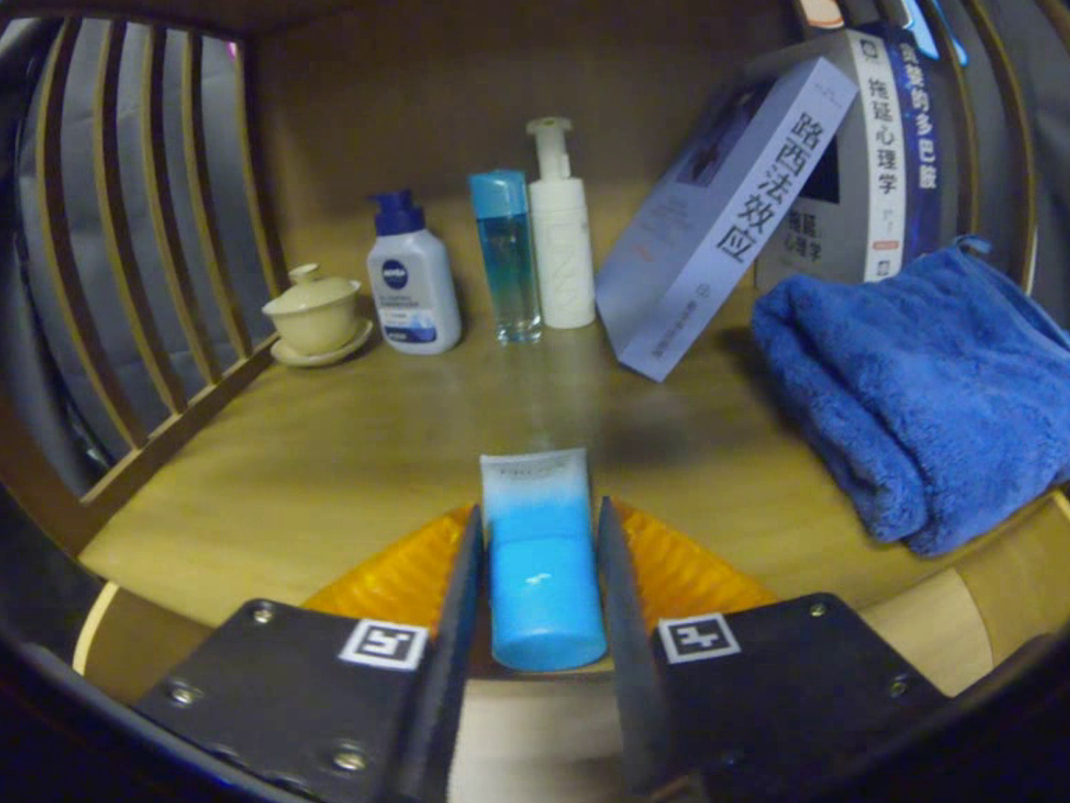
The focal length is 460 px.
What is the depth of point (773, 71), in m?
0.215
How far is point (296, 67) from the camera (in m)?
0.285
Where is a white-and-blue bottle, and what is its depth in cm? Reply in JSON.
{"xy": [404, 264], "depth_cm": 29.7}
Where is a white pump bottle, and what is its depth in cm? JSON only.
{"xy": [560, 204], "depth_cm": 29.8}
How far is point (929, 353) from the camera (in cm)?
13.1
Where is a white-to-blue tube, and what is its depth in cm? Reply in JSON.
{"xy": [548, 622], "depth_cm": 9.2}
